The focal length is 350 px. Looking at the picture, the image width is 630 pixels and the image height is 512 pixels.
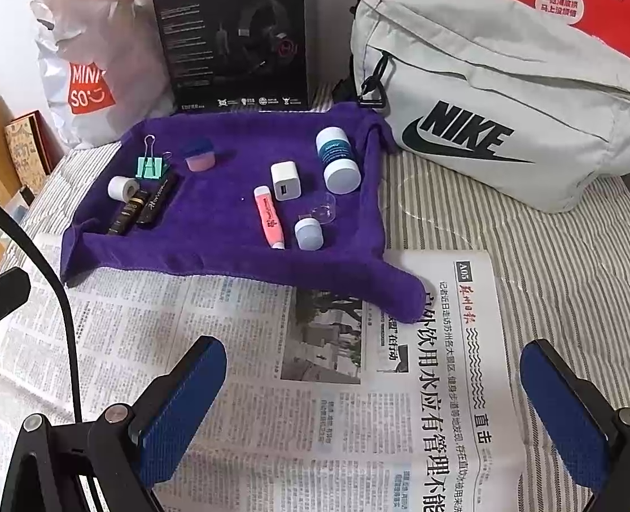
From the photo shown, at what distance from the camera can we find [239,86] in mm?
441

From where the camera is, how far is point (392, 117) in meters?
0.357

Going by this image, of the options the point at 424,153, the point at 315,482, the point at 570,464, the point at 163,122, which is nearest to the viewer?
the point at 570,464

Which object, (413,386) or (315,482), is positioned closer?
(315,482)

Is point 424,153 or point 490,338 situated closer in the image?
point 490,338

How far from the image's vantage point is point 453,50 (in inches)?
11.47

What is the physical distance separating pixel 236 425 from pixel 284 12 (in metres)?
0.431

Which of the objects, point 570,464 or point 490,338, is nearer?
point 570,464

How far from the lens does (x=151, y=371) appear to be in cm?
26.0

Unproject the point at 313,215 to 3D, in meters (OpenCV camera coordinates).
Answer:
(-0.002, -0.040, 0.338)

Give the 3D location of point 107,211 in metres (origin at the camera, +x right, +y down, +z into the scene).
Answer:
(-0.253, -0.049, 0.363)

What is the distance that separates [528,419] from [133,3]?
68.2 centimetres

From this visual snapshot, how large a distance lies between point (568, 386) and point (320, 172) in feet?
1.106

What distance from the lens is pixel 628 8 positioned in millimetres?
216

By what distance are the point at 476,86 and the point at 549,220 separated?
0.562ft

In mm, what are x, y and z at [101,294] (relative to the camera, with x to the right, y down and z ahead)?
(-224, 40, 310)

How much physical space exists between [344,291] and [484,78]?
0.247 meters

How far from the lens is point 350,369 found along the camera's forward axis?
0.827 ft

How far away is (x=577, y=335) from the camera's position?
9.45 inches

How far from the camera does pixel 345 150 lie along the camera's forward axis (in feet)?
1.135

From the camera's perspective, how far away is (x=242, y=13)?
1.147ft

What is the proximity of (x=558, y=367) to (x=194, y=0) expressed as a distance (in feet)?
1.616

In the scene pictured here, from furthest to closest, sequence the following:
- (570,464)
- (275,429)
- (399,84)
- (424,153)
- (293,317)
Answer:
(424,153)
(399,84)
(293,317)
(275,429)
(570,464)
